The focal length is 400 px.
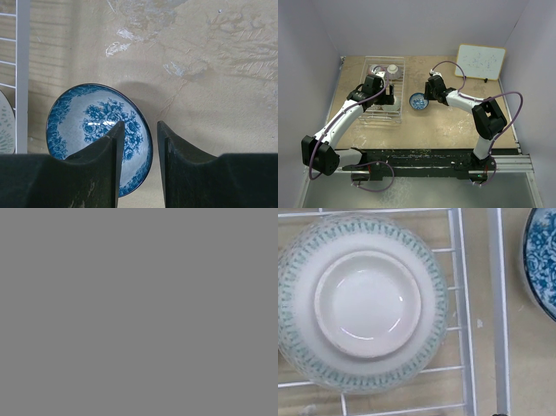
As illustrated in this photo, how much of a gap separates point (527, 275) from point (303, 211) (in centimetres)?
16.6

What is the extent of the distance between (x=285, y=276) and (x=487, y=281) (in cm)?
17.0

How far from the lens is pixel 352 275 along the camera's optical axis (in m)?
0.199

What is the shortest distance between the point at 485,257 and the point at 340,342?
0.167m

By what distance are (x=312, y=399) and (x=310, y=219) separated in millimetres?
134

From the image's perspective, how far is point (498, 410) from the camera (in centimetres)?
22.2

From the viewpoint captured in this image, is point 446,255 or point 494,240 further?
point 446,255

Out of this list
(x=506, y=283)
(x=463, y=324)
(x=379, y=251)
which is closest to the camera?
(x=379, y=251)

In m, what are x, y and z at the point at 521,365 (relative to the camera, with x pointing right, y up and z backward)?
(0.087, -0.045, -0.333)

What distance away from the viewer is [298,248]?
0.214m

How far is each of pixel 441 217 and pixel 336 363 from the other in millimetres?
159

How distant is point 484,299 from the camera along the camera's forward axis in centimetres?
32.4

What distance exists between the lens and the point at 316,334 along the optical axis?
7.86 inches

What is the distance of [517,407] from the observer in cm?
33.3

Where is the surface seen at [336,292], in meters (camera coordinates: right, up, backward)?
(-0.040, 0.010, -0.197)

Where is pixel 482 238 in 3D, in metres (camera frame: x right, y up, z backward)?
(0.051, 0.057, -0.323)

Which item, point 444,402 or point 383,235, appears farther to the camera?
point 444,402

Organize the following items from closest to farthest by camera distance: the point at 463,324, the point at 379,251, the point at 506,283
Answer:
the point at 379,251, the point at 463,324, the point at 506,283

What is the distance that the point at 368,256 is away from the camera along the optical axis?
0.650 ft

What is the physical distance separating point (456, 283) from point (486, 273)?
0.112 feet

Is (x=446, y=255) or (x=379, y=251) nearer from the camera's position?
(x=379, y=251)

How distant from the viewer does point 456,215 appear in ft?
0.880

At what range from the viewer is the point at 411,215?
31.0 centimetres
